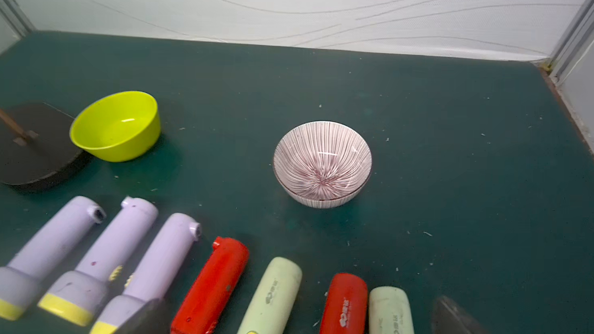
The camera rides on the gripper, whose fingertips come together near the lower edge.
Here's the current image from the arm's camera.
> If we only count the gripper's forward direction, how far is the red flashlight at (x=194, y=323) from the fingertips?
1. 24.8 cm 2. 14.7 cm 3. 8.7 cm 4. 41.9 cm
3
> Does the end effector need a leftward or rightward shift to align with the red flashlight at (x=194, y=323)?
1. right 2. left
2
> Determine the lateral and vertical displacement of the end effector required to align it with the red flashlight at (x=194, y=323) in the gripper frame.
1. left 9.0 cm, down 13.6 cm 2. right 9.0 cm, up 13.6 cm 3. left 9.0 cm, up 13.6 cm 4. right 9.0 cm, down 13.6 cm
1
